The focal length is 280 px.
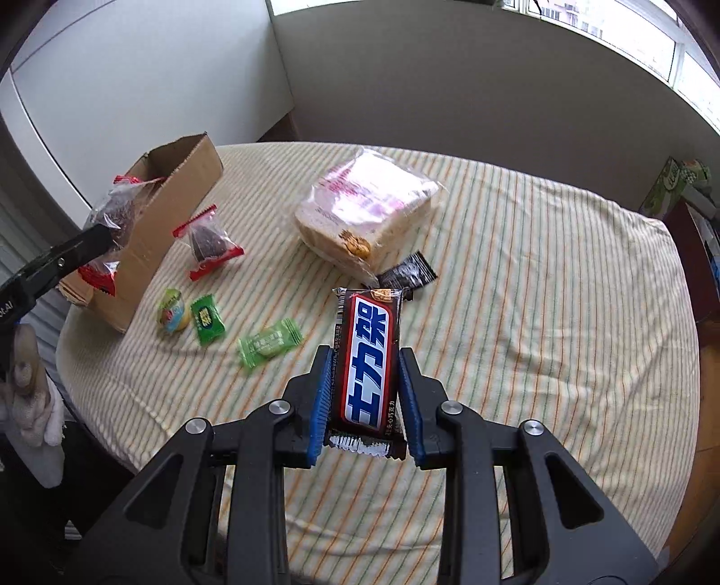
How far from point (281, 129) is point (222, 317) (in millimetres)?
746

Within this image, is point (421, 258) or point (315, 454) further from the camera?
point (421, 258)

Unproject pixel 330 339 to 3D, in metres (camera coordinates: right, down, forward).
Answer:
(-0.021, 0.039, 0.188)

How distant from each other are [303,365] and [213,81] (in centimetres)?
60.9

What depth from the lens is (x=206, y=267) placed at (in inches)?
8.53

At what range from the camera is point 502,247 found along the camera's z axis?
0.210m

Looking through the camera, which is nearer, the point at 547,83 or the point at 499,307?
the point at 499,307

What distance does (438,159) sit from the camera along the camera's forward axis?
0.275m

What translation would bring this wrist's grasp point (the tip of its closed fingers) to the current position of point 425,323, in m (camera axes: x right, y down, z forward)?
(0.042, -0.009, 0.058)

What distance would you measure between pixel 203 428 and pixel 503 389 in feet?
0.547

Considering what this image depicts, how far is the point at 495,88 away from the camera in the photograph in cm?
46.3

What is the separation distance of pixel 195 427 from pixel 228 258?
18.7 centimetres

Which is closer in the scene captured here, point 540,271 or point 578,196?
point 540,271

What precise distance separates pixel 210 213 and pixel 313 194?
0.113m

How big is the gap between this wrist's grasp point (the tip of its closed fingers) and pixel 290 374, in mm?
73

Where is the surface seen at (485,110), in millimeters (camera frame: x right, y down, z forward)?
(297, -419, 523)

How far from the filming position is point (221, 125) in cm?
48.9

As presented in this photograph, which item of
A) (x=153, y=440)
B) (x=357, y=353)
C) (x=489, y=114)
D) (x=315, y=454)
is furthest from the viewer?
(x=489, y=114)

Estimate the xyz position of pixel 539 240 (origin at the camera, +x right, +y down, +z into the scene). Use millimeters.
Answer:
(158, -39, 208)

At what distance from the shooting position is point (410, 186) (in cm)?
21.3

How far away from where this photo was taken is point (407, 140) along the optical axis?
2.244 feet

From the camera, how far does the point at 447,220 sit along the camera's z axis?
231 millimetres

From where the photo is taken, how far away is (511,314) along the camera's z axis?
180mm

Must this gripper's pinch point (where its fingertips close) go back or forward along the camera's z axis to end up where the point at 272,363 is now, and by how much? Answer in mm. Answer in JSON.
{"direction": "forward", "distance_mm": 53}

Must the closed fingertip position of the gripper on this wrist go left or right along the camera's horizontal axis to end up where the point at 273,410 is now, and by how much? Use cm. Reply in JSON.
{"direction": "left", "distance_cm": 2.8}

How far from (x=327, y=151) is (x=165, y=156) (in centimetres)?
26.2

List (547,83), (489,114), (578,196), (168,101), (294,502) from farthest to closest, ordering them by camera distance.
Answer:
(489,114)
(547,83)
(168,101)
(578,196)
(294,502)
